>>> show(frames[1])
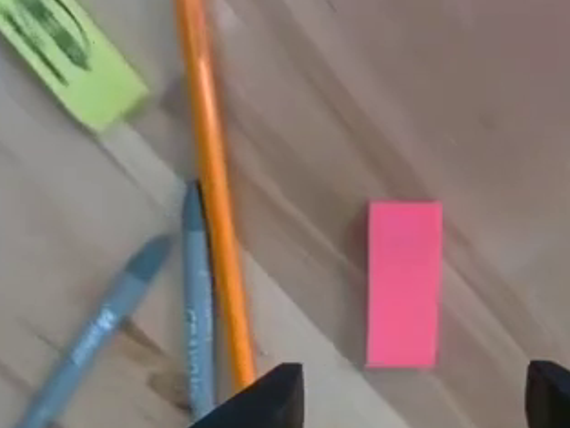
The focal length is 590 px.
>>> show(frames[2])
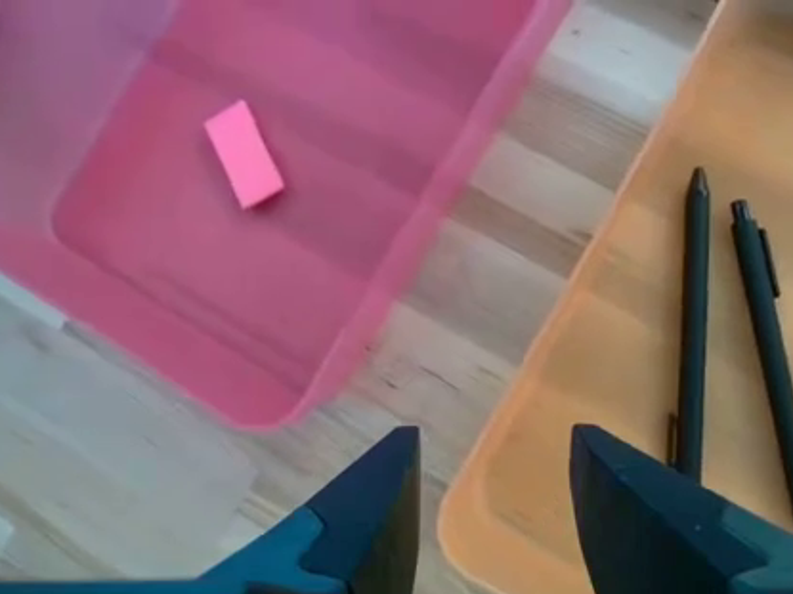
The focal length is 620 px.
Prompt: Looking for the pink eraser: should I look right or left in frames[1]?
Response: right

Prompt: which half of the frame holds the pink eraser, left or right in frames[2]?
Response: left

